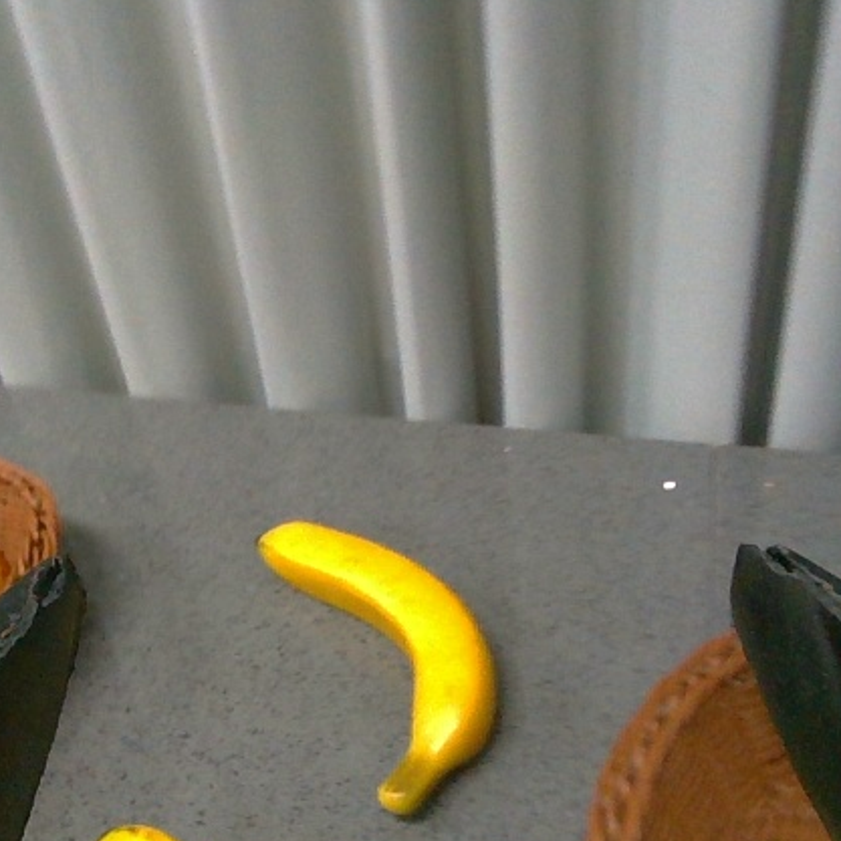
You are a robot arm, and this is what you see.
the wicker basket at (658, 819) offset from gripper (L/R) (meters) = right by 0.107
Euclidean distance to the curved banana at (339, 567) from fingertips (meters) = 0.346
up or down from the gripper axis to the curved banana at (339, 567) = down
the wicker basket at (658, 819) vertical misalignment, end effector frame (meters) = down by 0.189
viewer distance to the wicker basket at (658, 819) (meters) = 0.267
